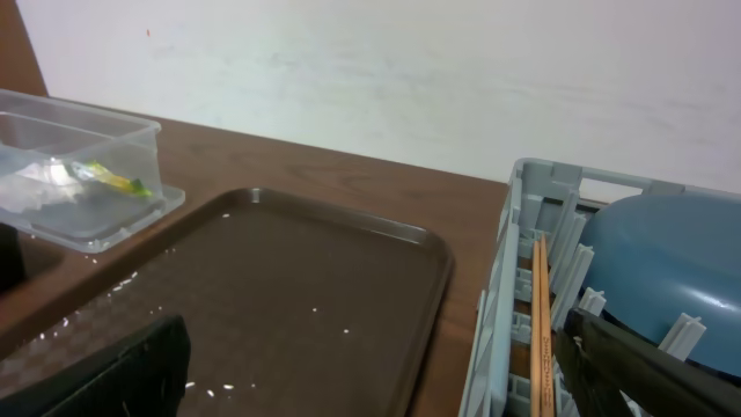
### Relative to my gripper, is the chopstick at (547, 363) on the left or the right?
Right.

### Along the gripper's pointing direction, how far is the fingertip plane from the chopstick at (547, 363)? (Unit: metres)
0.133 m.

